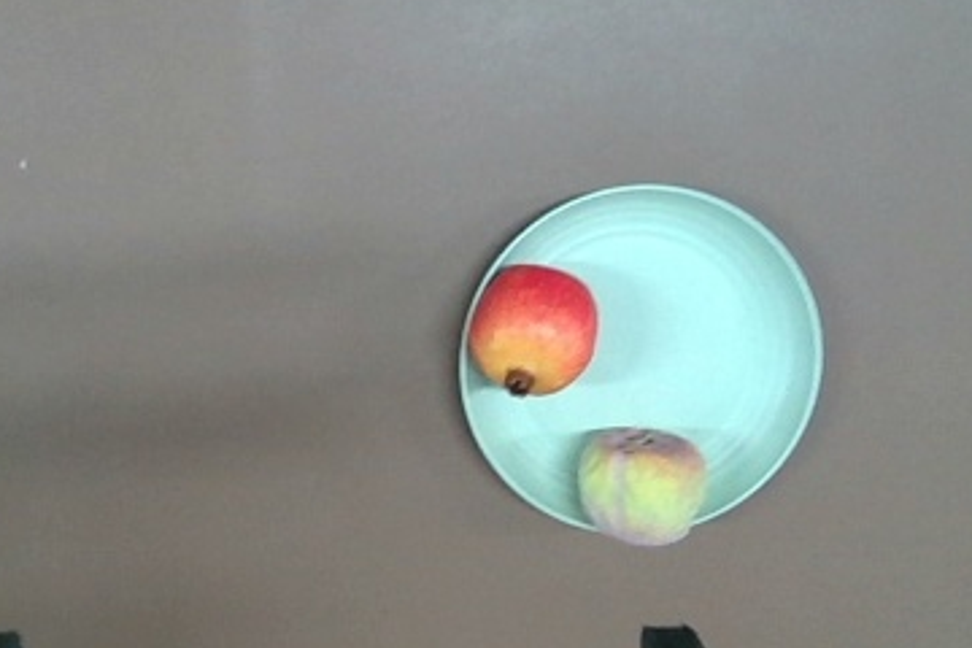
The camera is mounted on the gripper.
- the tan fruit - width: 7.6 cm
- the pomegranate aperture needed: 7.3 cm
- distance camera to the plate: 65.7 cm
